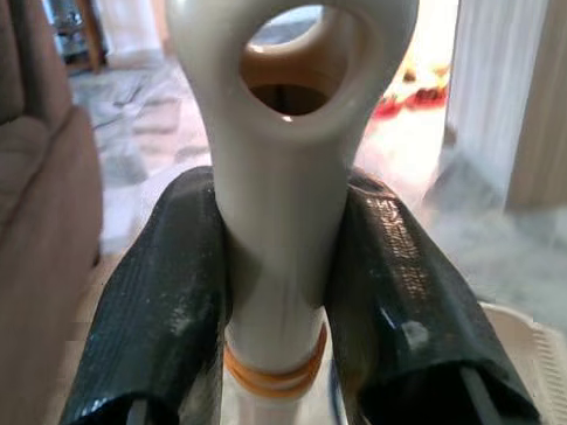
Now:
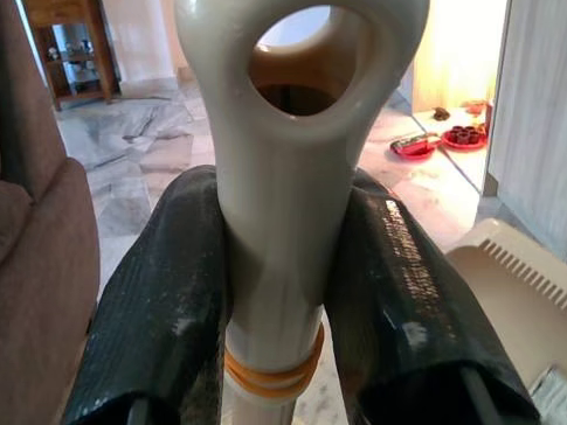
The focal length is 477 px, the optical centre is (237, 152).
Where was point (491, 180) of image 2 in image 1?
[449, 131]
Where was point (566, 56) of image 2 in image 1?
[507, 13]
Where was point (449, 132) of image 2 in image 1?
[415, 93]
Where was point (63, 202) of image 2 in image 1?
[77, 138]
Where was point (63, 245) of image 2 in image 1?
[78, 174]
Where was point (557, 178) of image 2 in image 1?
[500, 120]
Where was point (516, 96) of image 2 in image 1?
[468, 52]
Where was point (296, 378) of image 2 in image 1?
on the gripper
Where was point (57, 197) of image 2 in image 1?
[72, 133]
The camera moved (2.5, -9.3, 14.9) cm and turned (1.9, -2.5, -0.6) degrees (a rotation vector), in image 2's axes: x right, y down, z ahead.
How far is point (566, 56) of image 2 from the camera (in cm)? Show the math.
In image 1: (507, 13)
Lens distortion: small
Corrected for the turn = (507, 13) rotated by (-1.9, 2.5, 0.6) degrees = (534, 30)
Shift in x = 534 - 566 = -32 px
Pixels from centre = 534 - 237 = 297 px
Depth = (focal length · move right - pixels from centre · move ahead) / shift = (477 · 2.5 - 297 · 14.9) / (-32) = (1192.5 - 4425.3) / (-32) = -3232.8 / (-32) = 101.0 cm
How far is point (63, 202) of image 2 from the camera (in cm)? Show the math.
In image 1: (77, 138)
Lens distortion: small
Corrected for the turn = (77, 138) rotated by (-1.9, 2.5, 0.6) degrees = (100, 152)
Shift in y = 152 - 202 = -50 px
Pixels from centre = 152 - 152 = 0 px
Depth = (focal length · move down - pixels from centre · move ahead) / shift = (477 · (-9.3) - 0 · 14.9) / (-50) = (-4436.1 - 0) / (-50) = -4436.1 / (-50) = 88.7 cm
